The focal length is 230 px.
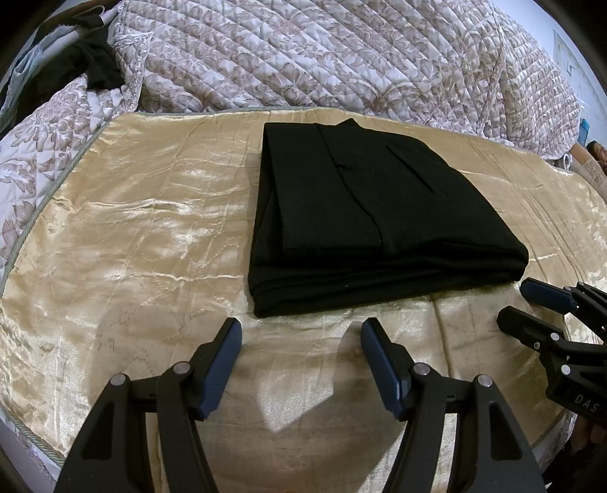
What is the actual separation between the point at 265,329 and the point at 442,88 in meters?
0.54

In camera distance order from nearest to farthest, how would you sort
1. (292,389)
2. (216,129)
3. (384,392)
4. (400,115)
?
(384,392), (292,389), (216,129), (400,115)

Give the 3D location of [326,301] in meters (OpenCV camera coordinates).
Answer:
(0.014, 0.021, 0.121)

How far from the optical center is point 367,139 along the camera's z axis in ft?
0.64

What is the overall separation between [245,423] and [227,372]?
26 mm

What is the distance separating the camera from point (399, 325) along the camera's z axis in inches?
4.57

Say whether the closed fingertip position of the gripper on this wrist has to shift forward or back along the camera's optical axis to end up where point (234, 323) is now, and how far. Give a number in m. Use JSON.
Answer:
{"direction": "back", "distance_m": 0.025}

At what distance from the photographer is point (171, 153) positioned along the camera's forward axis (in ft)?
0.75

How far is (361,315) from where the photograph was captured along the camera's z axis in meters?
0.12

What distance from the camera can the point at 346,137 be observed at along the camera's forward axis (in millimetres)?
192

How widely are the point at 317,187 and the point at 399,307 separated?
89 millimetres

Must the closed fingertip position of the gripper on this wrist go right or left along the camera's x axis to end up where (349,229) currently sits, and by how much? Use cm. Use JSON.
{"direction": "right", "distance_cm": 2.6}

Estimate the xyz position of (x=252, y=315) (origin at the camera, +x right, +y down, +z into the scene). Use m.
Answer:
(-0.025, 0.030, 0.122)

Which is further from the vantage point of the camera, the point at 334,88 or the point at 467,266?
the point at 334,88

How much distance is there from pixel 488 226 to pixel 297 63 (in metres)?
0.39

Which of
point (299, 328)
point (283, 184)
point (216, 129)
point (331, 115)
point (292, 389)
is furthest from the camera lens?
point (331, 115)

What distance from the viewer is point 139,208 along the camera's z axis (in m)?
0.17

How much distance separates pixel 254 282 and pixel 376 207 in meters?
0.08

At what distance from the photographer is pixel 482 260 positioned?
0.376 ft

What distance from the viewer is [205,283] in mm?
137

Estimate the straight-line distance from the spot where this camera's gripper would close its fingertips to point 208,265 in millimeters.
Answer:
70

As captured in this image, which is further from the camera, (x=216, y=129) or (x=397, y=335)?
(x=216, y=129)

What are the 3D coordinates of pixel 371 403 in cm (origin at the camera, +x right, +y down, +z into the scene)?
(3.4, 6.7, 9.1)

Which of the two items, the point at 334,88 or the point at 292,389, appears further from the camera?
the point at 334,88

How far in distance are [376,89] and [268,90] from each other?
7.78 inches

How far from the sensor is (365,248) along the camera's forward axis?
0.371 ft

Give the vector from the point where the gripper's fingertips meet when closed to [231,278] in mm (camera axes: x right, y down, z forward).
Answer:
(-42, -24, 9)
